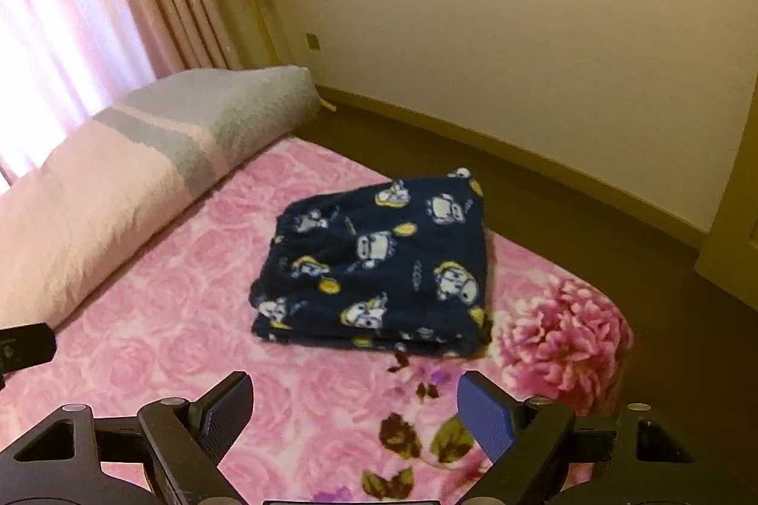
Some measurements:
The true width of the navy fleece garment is 0.318 m.
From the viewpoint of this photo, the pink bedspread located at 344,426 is 0.515 m away.
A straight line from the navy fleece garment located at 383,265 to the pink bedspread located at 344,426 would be 0.218 m long.
